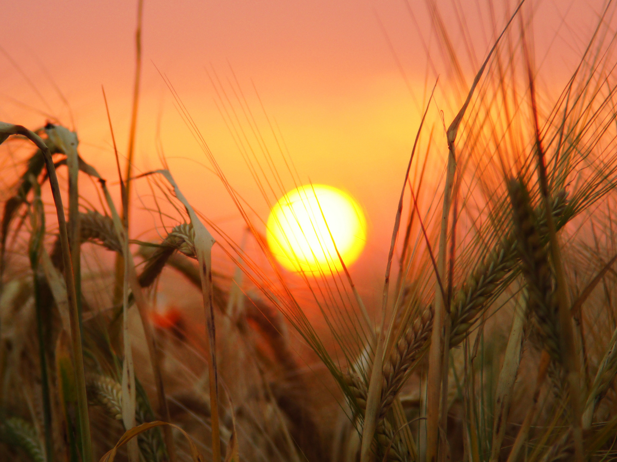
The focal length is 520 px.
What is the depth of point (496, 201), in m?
0.266
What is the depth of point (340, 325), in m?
0.309
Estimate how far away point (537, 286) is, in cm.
20.4
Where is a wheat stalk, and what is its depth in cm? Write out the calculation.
Position in the image: (536, 272)
Opposite edges: (516, 180), (555, 362)
Span in the image = sqrt((555 - 516)**2 + (362 - 180)**2) = 186 px
Actual span ~ 7.3 cm
Distance from the camera = focal length * actual span / span in the image = 520 * 7.3 / 186 = 20.4 cm
